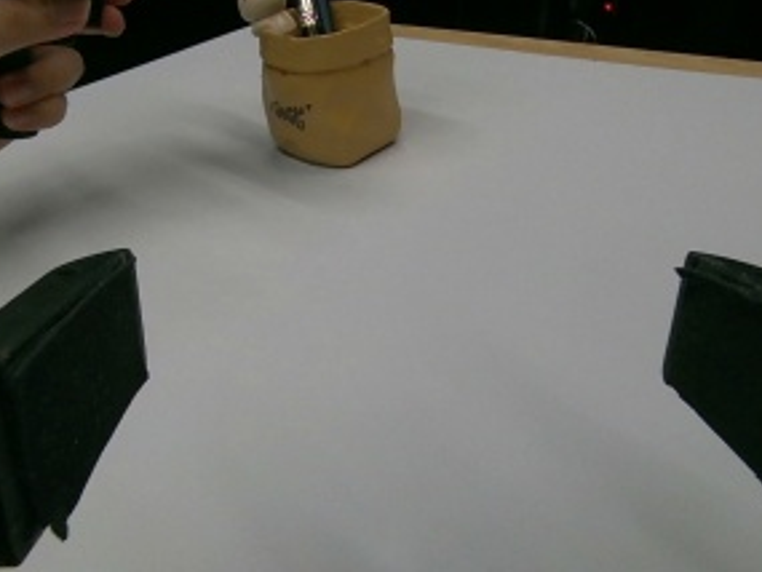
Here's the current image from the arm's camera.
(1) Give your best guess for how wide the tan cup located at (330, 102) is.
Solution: approximately 7.8 cm
